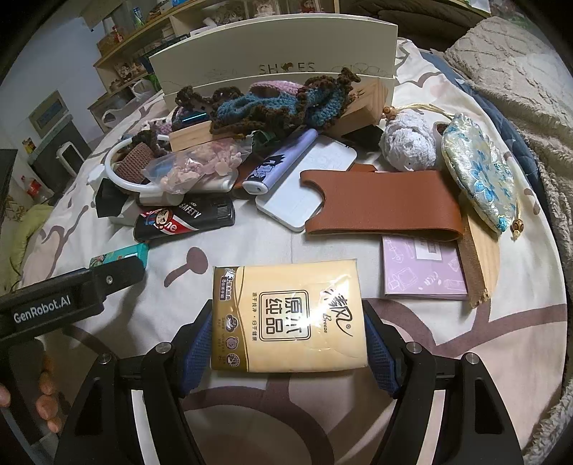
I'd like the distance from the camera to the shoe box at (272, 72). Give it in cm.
19.1 cm.

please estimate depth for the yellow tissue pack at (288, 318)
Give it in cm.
9.2 cm.

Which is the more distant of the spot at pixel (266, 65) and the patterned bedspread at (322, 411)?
The spot at pixel (266, 65).

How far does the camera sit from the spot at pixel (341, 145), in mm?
157 mm.

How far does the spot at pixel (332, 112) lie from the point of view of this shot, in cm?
13.5 cm.

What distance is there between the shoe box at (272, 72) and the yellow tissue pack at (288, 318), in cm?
24.8 cm.

